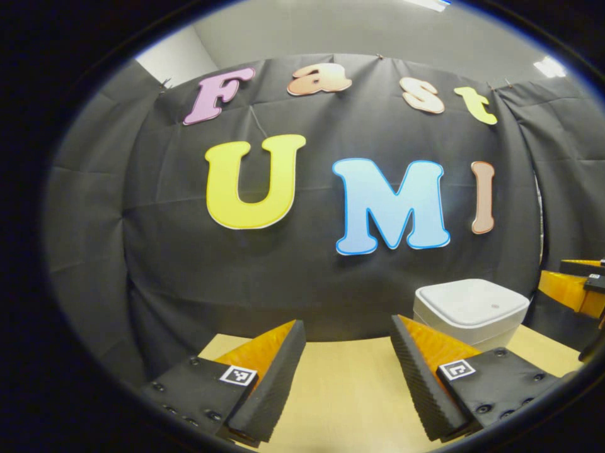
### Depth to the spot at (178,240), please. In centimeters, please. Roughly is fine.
The camera is 62 cm from the spot at (178,240).

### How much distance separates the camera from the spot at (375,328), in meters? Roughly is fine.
0.56 m.

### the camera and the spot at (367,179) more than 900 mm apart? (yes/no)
No

